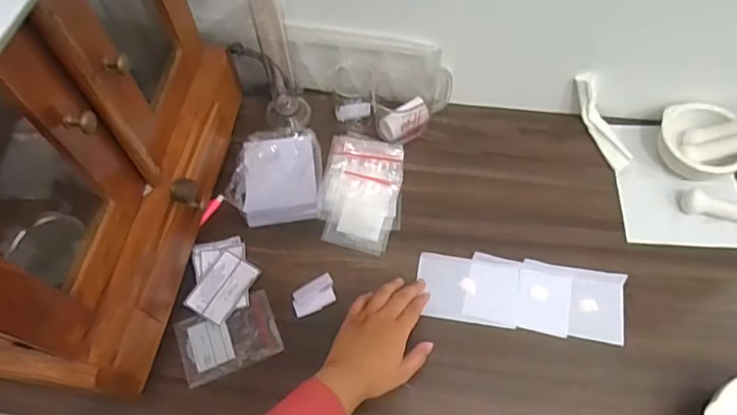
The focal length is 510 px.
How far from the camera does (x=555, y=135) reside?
2.154 feet

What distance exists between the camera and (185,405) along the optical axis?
51.5 centimetres

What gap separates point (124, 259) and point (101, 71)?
17.0cm

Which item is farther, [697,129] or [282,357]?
[697,129]

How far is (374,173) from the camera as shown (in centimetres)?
62.3

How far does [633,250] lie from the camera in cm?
57.4

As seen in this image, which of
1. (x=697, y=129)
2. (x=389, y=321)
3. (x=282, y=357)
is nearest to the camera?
(x=389, y=321)

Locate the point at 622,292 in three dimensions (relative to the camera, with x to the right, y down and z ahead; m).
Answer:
(0.275, 0.092, 0.548)

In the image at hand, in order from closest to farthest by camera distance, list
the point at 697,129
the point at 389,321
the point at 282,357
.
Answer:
the point at 389,321
the point at 282,357
the point at 697,129

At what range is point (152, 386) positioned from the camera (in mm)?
500

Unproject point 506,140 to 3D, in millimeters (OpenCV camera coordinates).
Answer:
(177, -86, 649)

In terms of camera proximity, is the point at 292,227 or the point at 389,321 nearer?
the point at 389,321

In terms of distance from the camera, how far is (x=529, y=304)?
54.9cm

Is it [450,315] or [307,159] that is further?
[307,159]

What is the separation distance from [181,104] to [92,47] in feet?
0.56

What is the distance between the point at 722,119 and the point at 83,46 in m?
0.66

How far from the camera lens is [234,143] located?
2.147 ft

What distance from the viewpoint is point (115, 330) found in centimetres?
43.3

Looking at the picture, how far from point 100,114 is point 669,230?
0.59m

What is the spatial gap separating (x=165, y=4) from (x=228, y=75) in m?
0.14

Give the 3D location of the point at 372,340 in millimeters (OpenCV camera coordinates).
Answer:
(4, 125, 477)

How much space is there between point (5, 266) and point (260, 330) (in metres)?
0.26

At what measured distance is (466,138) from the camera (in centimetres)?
64.9
